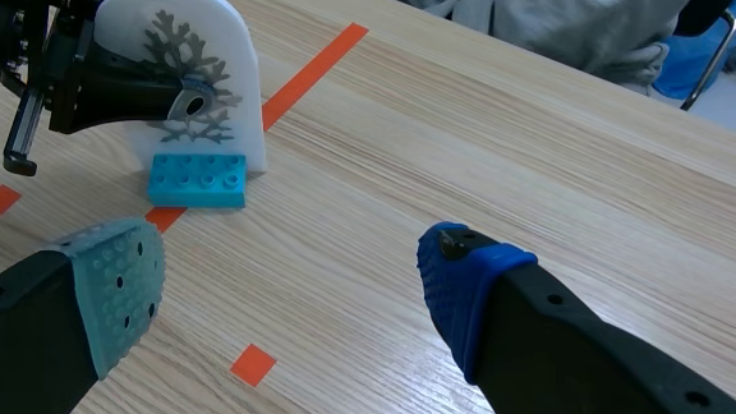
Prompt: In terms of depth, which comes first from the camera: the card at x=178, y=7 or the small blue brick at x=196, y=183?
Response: the card

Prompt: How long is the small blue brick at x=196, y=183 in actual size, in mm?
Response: 66 mm

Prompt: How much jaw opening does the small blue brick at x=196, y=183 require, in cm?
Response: 3.8 cm

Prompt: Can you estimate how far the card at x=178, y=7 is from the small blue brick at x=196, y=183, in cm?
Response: 12.0 cm

